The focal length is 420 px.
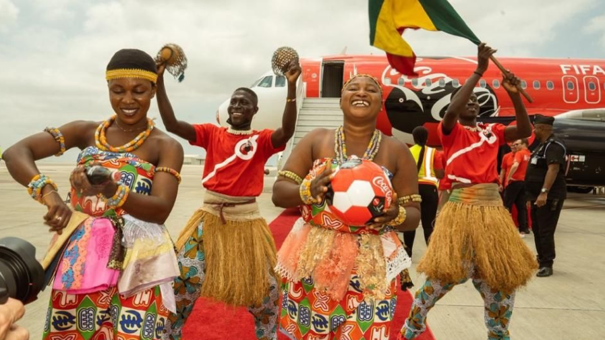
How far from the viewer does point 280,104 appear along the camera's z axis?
36.8 feet

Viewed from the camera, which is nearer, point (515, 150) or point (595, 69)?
point (515, 150)

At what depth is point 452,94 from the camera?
12187mm

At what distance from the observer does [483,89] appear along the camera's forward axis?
1258 cm

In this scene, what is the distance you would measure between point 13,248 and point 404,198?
1595mm

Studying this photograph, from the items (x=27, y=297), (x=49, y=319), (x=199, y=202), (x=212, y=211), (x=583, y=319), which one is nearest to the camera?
(x=27, y=297)

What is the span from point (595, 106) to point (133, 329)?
1545 centimetres

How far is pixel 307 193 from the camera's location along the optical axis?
1.85 meters

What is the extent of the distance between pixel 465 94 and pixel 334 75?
12.4 meters

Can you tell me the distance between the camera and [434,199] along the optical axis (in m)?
5.50

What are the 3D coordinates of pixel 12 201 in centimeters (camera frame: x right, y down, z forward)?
(-728, 79, 1058)

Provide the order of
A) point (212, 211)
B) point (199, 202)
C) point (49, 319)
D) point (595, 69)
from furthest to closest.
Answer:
point (595, 69), point (199, 202), point (212, 211), point (49, 319)

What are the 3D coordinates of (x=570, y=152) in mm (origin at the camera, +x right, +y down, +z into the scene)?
(6883, -457, 10911)

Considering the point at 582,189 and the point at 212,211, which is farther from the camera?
the point at 582,189

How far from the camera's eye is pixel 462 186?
3.13m

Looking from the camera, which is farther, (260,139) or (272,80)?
(272,80)

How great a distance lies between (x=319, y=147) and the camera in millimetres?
2183

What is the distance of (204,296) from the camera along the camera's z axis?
2883 millimetres

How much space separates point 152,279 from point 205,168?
1559mm

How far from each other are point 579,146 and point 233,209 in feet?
35.7

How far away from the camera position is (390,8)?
2.71 metres

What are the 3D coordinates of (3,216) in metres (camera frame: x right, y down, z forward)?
(-5.71, 0.90, 8.05)

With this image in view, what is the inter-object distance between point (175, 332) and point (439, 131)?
2.33 meters
